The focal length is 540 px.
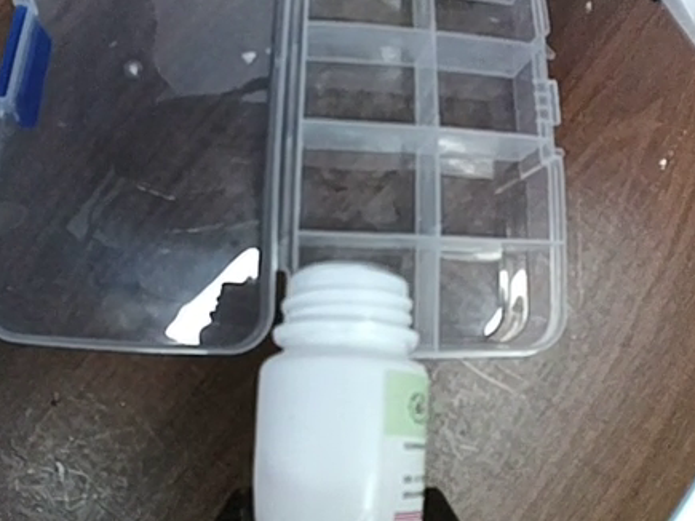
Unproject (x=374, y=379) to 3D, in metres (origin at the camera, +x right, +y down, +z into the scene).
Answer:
(0.004, 0.018, 0.080)

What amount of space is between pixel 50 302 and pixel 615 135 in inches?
6.53

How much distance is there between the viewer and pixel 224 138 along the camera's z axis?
0.133 metres

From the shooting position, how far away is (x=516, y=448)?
134 mm

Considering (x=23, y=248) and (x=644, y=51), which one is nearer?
(x=23, y=248)

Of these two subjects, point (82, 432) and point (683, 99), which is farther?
point (683, 99)

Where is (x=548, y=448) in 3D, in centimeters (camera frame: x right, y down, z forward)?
(5.5, 5.1, 13.5)

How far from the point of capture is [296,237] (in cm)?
12.7

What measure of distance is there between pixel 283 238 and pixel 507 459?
0.082 m

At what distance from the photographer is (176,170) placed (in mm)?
131

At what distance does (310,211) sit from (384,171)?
0.070 feet

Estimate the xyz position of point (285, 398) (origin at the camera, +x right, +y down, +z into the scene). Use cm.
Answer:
(-0.9, 2.1, 8.1)

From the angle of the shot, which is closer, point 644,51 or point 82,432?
point 82,432

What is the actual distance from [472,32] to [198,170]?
0.277 feet

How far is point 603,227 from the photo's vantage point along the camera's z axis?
0.142 metres

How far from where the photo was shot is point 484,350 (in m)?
0.121

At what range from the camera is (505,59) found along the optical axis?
13.0cm

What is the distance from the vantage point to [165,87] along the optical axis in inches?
5.21

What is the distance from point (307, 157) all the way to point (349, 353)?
67 mm

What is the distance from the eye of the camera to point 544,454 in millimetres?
134

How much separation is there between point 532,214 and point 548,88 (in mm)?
34
